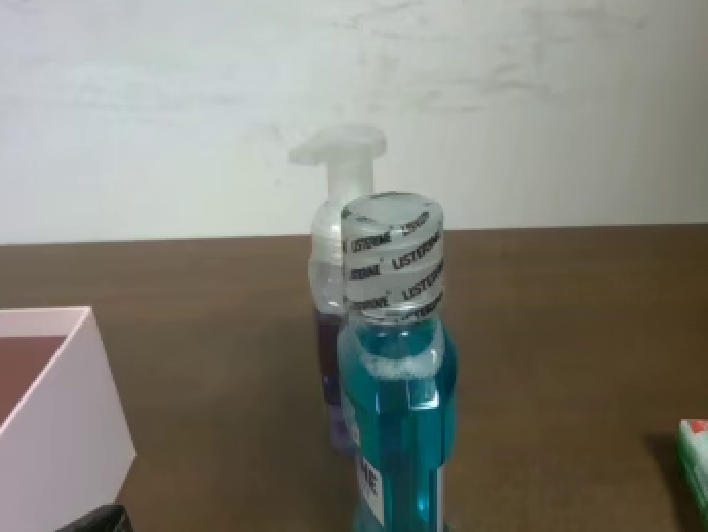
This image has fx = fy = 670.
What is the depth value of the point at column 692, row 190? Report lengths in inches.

~24.2 inches

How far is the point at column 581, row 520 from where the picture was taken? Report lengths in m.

~0.304 metres

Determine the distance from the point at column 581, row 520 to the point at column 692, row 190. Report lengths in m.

~0.430 metres

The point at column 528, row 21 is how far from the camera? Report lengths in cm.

~55.5 centimetres

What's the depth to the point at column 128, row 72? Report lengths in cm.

~59.0 centimetres

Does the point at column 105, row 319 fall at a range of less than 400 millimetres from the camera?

No

